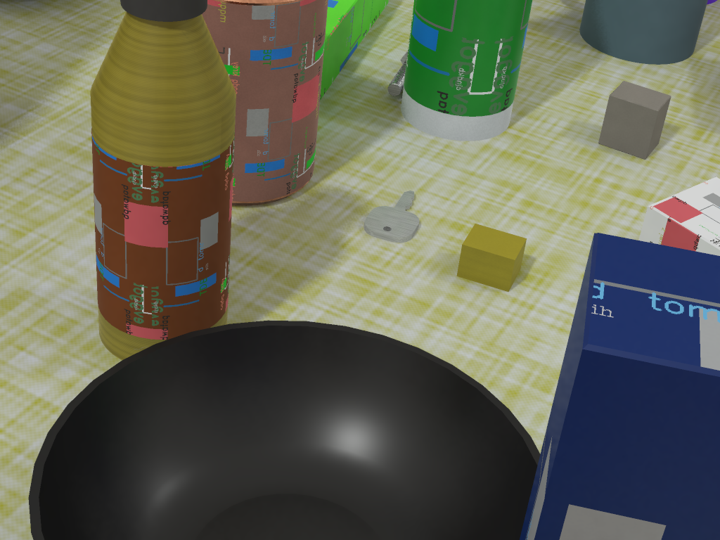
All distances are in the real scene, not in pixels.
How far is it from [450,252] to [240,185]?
0.341ft

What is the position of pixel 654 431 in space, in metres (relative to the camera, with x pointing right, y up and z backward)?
(0.055, -0.030, -0.230)

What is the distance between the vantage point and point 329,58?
0.69 m

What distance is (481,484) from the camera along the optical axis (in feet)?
1.39

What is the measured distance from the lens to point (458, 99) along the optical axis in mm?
656

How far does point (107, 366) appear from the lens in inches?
19.42

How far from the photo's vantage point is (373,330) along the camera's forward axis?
0.53 meters

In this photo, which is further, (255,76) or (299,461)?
(255,76)

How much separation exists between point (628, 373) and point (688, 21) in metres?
0.59

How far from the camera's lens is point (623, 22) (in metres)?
0.76

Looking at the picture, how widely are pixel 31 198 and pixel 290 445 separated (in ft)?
0.69

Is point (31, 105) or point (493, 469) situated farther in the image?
point (31, 105)

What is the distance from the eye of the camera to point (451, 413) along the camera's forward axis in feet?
1.45

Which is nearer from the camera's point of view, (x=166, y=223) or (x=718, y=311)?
(x=718, y=311)

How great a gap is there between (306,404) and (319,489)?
32mm

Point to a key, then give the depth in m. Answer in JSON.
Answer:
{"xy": [393, 221], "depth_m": 0.594}

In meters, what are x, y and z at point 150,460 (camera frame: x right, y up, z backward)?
(-0.072, -0.066, -0.430)

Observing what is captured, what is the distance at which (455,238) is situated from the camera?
1.942ft
